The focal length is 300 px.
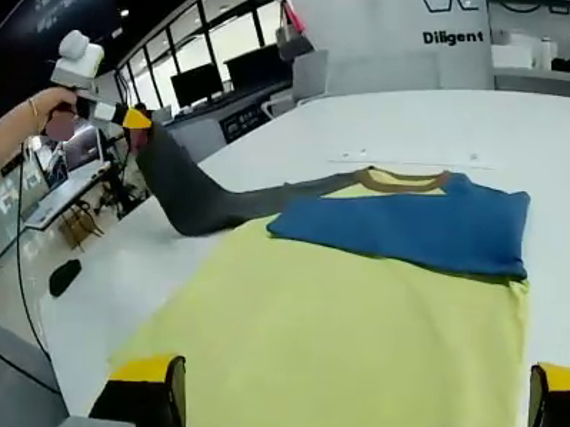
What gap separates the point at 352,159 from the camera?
0.520 meters

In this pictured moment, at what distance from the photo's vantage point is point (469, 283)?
215 millimetres

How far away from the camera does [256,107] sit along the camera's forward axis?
2453mm

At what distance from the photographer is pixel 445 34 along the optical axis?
6.330 feet

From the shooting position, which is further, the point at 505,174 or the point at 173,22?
the point at 173,22

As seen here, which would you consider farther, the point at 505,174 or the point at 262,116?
the point at 262,116

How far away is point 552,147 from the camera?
1.160 feet

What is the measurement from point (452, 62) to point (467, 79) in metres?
0.200

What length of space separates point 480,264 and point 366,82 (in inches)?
42.54

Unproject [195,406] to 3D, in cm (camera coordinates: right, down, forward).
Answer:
(-8.3, 15.4, 20.5)

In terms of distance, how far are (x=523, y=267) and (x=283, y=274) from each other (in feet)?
0.761

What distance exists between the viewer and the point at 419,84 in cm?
98.9

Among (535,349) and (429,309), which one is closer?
(535,349)

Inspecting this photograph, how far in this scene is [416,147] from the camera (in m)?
0.491

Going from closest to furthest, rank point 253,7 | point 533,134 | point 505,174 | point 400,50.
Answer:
point 505,174 → point 533,134 → point 400,50 → point 253,7

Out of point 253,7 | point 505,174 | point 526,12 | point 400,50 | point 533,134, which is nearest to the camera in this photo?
point 505,174

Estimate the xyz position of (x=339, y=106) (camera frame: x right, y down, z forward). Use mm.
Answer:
(170, -361, 954)

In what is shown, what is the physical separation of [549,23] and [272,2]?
3.052 meters

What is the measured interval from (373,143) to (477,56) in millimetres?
2209

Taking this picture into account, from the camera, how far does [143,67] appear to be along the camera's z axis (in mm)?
5133

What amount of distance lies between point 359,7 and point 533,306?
8.827 ft

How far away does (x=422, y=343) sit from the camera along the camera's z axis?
0.188 metres

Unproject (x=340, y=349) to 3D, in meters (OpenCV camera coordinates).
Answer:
(0.039, 0.104, 0.211)
